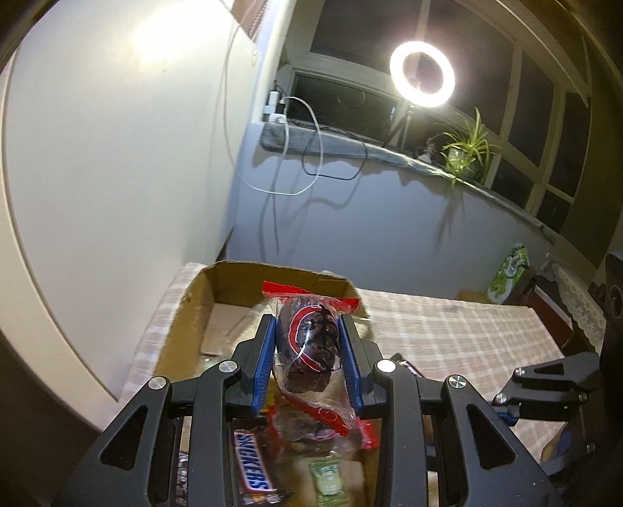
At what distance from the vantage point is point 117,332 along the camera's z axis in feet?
0.54

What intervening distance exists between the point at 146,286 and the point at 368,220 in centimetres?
64.0

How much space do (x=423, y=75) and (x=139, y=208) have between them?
93.7cm

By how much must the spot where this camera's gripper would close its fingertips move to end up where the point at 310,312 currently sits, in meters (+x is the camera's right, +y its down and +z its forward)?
(0.002, -0.011, -0.023)

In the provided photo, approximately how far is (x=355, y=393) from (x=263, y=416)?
134 mm

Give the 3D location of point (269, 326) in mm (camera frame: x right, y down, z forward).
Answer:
(-17, 31, 107)

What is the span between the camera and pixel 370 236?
2.482 ft

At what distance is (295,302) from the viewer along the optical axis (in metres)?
0.11

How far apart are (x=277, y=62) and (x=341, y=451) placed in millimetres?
998

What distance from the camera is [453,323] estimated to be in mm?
336

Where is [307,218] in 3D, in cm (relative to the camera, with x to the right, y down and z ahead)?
(0.1, -12.3, 71.9)

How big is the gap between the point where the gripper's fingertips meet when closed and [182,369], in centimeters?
12.5

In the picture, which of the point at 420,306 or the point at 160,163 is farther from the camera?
the point at 420,306

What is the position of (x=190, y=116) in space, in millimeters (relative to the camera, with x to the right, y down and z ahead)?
(-149, -182, 240)

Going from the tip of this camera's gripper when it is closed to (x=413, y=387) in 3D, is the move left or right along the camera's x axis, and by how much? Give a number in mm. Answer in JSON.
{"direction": "right", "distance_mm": 35}

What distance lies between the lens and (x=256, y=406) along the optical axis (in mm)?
65

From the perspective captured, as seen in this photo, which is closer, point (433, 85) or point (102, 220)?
point (102, 220)

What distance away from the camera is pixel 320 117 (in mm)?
1211

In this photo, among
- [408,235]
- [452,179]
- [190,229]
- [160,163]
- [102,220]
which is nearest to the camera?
[102,220]

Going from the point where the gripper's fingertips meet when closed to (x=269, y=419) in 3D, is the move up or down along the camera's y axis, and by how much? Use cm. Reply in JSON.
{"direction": "down", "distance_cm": 9.3}

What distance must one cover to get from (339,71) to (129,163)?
4.372 feet

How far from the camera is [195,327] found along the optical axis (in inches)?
8.30

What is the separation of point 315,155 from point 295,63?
865 mm

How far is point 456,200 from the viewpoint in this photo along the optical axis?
2.257 ft

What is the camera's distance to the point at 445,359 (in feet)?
0.88

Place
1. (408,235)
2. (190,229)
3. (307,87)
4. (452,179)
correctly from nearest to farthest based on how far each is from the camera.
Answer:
1. (190,229)
2. (452,179)
3. (408,235)
4. (307,87)
